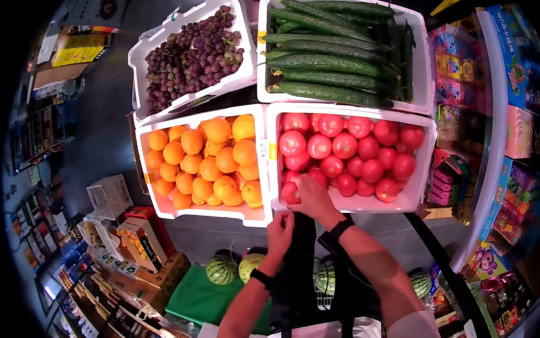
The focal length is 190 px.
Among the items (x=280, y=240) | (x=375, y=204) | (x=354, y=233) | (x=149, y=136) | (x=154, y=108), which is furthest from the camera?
(x=154, y=108)

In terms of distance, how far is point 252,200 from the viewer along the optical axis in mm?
562

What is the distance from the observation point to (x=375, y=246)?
309mm

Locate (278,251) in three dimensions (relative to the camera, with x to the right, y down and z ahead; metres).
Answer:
(0.017, 0.201, 0.428)

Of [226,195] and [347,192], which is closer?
[347,192]

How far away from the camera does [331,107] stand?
42.4 cm

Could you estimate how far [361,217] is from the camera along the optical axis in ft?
3.355

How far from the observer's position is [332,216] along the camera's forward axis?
396mm

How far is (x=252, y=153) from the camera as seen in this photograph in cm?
49.5

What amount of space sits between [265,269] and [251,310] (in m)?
0.112

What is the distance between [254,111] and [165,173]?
16.19 inches

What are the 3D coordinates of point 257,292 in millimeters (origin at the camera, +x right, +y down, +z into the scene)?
(-34, 273, 354)

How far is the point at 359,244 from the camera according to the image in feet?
1.066

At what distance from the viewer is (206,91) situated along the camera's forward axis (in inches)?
21.46

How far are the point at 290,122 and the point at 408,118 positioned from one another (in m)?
0.314

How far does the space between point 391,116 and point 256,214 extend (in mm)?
510

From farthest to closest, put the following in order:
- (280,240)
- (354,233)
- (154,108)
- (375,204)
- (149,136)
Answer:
(154,108) > (149,136) > (375,204) > (280,240) > (354,233)

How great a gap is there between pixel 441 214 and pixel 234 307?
2.373 ft

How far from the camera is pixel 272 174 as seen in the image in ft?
1.634

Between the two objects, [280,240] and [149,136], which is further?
[149,136]

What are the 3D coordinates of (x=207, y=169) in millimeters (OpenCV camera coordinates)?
(-197, -1, 567)

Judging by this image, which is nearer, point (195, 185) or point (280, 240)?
point (280, 240)

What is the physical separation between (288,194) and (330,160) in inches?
6.36
